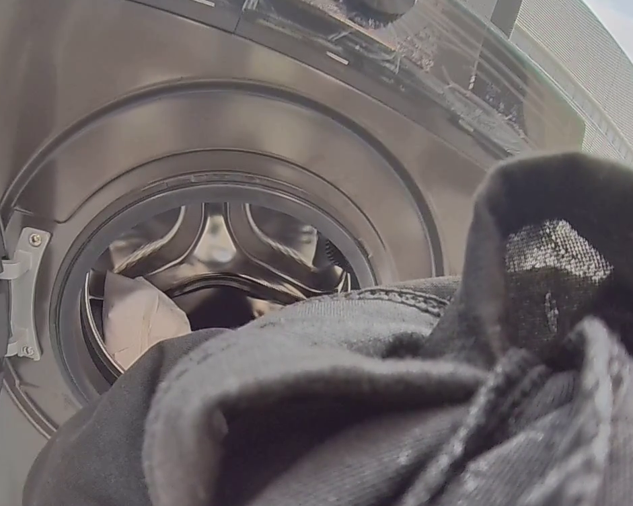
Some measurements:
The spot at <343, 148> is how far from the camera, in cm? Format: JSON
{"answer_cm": 27.2}
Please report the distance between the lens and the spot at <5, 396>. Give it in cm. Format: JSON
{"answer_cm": 23.7}
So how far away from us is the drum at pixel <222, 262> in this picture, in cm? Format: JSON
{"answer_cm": 56.5}
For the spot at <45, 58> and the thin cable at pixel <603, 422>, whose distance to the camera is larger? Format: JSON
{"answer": null}
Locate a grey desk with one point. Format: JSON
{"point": null}
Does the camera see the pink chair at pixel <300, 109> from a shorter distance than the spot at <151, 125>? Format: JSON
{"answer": null}
